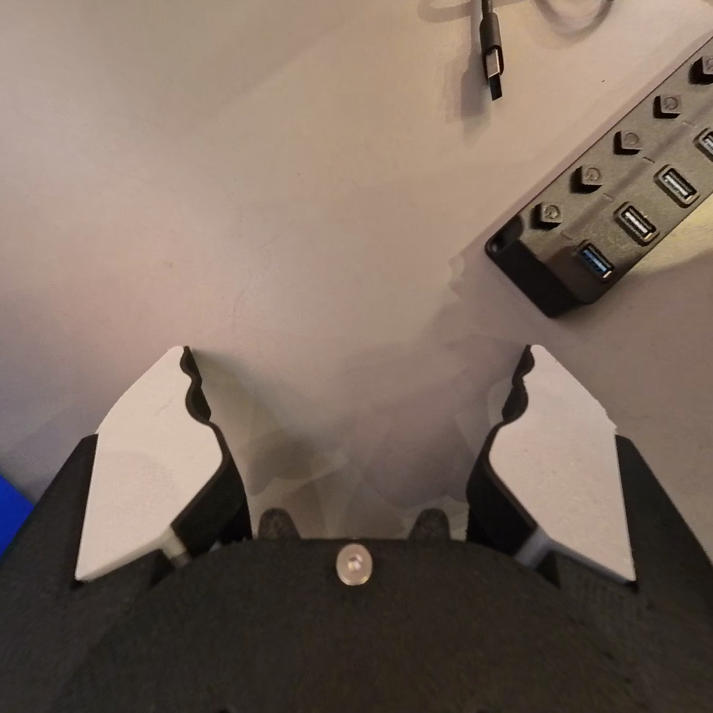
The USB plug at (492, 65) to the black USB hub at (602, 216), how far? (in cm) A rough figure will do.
It comes to 8 centimeters.
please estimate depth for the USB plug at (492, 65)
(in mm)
Its depth is about 127 millimeters.
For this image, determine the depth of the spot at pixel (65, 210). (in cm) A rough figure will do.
I'd estimate 14 centimeters.
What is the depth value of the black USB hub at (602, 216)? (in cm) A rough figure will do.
About 11 centimeters from the camera.
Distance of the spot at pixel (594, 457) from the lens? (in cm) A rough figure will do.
I'd say 7 centimeters.
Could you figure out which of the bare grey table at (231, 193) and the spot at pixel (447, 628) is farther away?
It's the bare grey table at (231, 193).
